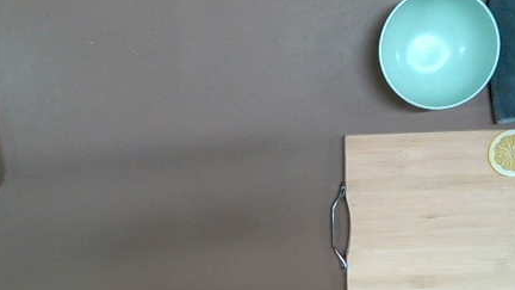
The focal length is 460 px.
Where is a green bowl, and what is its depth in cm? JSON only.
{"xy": [439, 39], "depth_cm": 54.4}
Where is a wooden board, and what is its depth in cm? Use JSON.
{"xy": [444, 226], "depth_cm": 58.5}
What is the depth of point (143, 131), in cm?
58.1
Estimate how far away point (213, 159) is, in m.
0.585
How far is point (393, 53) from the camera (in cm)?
54.2
